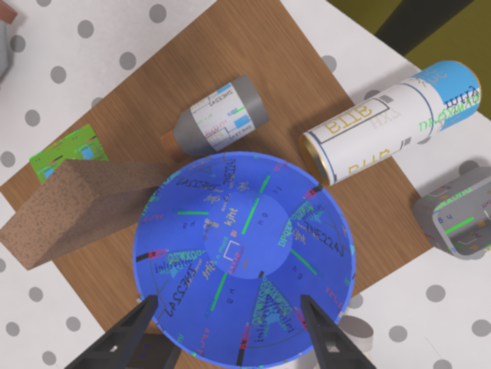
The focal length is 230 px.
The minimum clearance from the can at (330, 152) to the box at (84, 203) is 13 cm.
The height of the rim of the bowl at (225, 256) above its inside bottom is 7 cm.
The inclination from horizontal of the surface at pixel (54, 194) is 0°.
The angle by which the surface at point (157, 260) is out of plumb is 22°.
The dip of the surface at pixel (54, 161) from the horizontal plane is 0°.
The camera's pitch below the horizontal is 83°.
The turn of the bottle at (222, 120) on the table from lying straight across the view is 29°.
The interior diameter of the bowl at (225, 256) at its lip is 16 cm.
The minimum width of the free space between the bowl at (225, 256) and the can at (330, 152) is 2 cm.
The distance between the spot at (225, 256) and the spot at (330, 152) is 15 cm.
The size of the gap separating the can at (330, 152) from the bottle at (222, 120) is 3 cm.
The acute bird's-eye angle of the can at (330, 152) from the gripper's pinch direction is 27°.
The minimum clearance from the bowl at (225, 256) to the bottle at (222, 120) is 2 cm.
